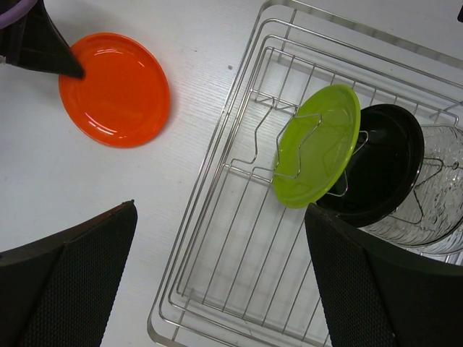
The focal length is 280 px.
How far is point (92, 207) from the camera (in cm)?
42.2
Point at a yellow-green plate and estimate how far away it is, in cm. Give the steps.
Pixel: (318, 144)
Opposite edges: (283, 204), (349, 87)
Apparent span = √((349 - 283)² + (204 - 87)²) = 134 px
Real span ≈ 14.5 cm
Depth = focal length × real span / apparent span = 280 × 14.5 / 134 = 30.3 cm
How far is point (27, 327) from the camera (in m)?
0.072
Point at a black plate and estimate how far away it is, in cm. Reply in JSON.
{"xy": [387, 160], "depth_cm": 30.0}
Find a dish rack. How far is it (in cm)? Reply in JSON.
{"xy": [218, 144], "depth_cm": 41.2}
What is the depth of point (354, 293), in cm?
9.0
